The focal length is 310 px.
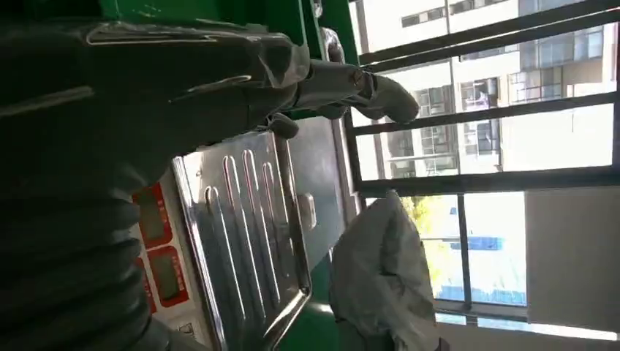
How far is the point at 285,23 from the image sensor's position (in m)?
0.54
